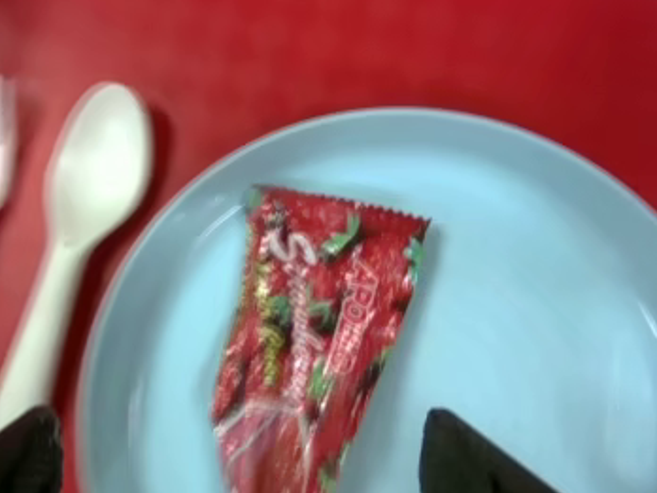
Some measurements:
Looking through the camera, the surface at (527,265) is about 198 mm away.
Relative to the camera, the surface at (525,274) sits at a depth of 198 mm.
The real-world distance between the surface at (571,412) and the surface at (633,414) is approximately 17 mm.
Comparing the surface at (497,486) with the surface at (548,159), the nearer to the camera is the surface at (497,486).
The additional distance from the camera to the surface at (633,414), beyond the surface at (6,469), is 124 mm.
As far as I can tell, the surface at (571,412) is 196 mm from the camera.
Measured point to point, the surface at (6,469) and the surface at (527,265) are 163 mm apart.
